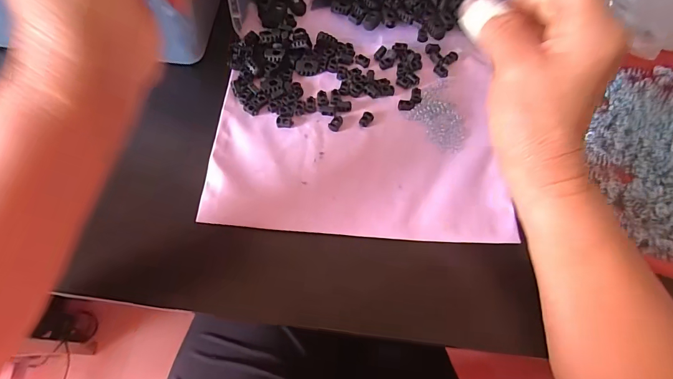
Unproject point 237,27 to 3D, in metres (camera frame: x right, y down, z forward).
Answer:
(-0.100, -0.164, 0.376)

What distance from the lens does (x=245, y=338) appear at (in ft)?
1.235

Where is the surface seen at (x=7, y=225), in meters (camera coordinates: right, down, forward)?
(-0.161, 0.018, 0.182)

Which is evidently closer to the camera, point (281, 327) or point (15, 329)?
point (15, 329)

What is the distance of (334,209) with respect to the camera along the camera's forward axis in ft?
1.012

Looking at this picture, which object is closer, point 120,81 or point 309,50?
point 120,81

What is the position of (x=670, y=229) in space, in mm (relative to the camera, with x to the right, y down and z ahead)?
(273, 33, 304)

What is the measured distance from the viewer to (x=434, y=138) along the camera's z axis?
1.132ft

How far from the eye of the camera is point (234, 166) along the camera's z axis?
0.324m

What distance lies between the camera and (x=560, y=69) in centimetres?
19.2

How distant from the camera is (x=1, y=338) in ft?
0.703

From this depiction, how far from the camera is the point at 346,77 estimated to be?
36.8 cm

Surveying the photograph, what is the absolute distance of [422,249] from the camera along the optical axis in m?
0.377

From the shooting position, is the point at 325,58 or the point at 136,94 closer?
the point at 136,94

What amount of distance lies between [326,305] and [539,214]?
232 millimetres

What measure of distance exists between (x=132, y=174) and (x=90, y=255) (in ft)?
0.230

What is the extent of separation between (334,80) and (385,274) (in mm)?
203

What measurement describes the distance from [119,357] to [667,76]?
3.892 feet

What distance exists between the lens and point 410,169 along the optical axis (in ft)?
1.093

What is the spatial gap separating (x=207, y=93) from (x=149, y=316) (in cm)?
85.4

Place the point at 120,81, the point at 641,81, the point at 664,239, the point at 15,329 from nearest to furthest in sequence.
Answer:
1. the point at 120,81
2. the point at 15,329
3. the point at 664,239
4. the point at 641,81

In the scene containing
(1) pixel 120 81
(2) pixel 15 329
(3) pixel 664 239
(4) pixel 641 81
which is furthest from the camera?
(4) pixel 641 81

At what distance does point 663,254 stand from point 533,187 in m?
0.171
